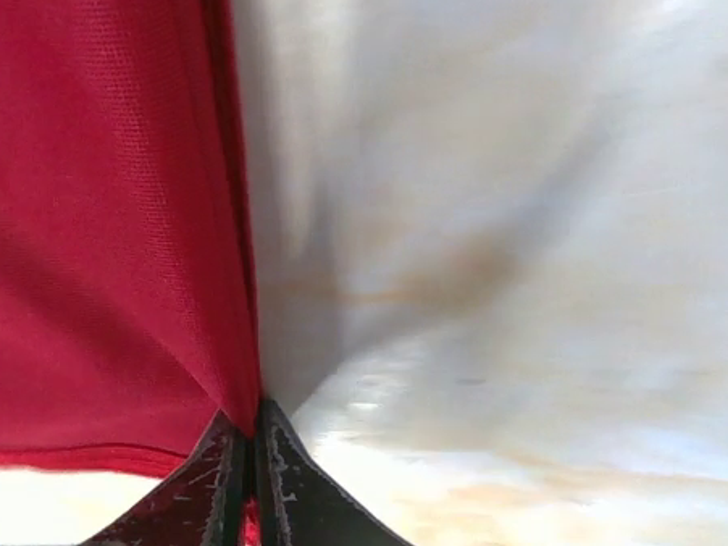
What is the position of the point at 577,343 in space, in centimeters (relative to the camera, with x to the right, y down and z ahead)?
(3.5, 1.2, 11.9)

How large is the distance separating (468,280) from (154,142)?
54 mm

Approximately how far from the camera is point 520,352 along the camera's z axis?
12.3cm

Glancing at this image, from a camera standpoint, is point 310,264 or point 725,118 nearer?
point 725,118

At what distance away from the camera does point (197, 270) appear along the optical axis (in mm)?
115

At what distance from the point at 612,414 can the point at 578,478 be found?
2.0cm

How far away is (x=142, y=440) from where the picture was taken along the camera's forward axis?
0.519ft

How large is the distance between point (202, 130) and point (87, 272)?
41 mm

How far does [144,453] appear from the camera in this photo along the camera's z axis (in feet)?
0.53

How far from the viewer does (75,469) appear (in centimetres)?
17.4

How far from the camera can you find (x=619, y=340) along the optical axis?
0.386 ft

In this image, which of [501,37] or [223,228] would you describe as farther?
[223,228]

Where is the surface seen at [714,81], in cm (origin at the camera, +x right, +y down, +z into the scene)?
(4.1, -2.3, 9.0)

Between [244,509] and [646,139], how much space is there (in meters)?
0.07

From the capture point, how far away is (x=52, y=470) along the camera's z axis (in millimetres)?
179

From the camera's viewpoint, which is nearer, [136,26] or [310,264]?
[136,26]

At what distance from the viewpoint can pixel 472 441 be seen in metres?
0.14

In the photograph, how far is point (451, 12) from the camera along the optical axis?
90mm

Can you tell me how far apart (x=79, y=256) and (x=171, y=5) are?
53 millimetres

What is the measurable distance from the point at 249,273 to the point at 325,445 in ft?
0.16

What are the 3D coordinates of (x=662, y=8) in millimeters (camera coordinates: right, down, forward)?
(34, -30, 86)
